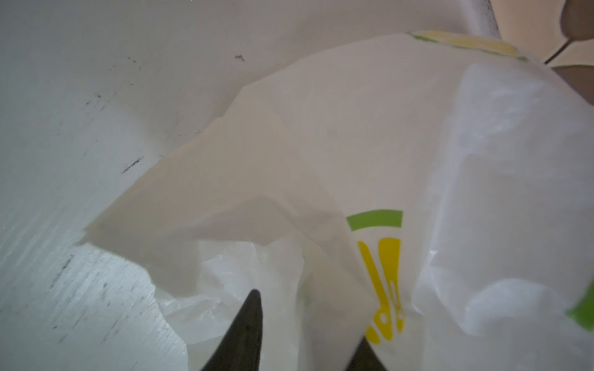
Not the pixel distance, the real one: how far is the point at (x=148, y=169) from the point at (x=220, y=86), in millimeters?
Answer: 67 mm or so.
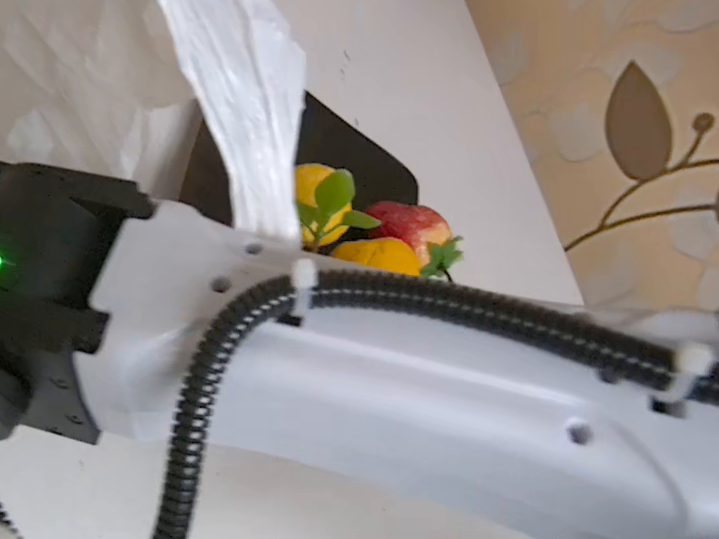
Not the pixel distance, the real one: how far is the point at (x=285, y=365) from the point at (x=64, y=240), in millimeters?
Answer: 79 mm or so.
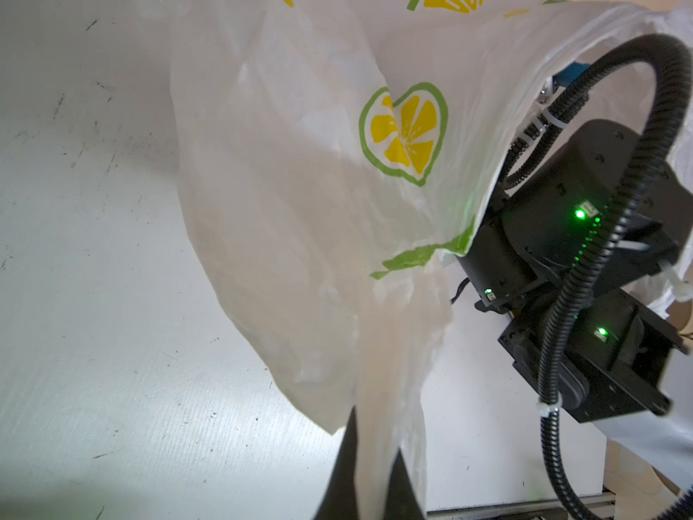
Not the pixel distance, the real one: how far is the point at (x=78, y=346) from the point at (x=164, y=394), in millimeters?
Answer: 70 mm or so.
